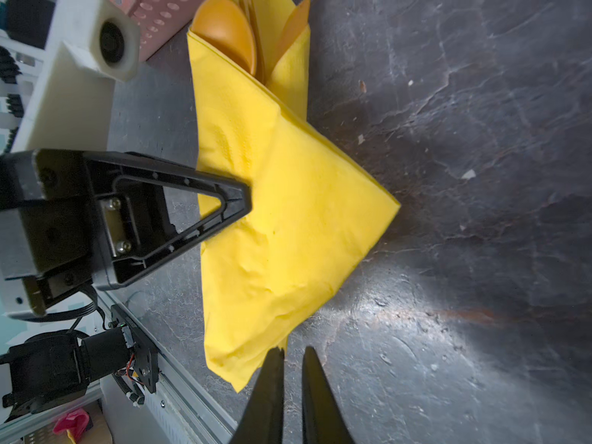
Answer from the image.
> left/right distance from the fingertips to the orange spoon bowl at 225,28
left: 3.0cm
> how much further forward from the gripper tips to the orange spoon bowl at 225,28
8.8cm
> Robot, how far up or down in your own frame do you need to shift to line up with the orange spoon bowl at 225,28?
up: 10.9cm
